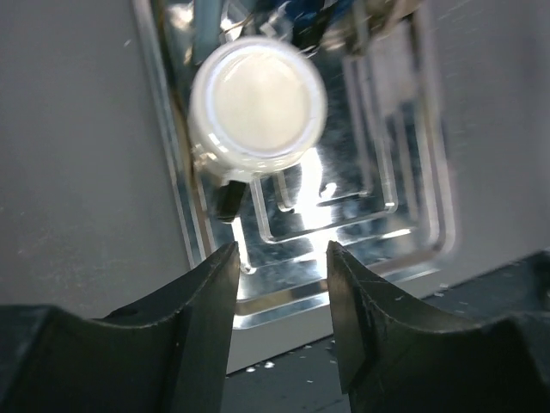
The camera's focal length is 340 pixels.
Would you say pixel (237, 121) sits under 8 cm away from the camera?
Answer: no
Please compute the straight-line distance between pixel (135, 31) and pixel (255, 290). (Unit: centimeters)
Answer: 23.2 cm or so.
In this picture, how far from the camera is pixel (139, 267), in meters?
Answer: Maybe 0.269 m.
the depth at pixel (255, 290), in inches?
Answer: Pixel (255, 290) sits about 11.5 in away.
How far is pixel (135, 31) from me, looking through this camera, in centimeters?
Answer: Maybe 26.0 cm.
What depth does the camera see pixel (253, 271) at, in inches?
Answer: Somewhere near 11.5 in.
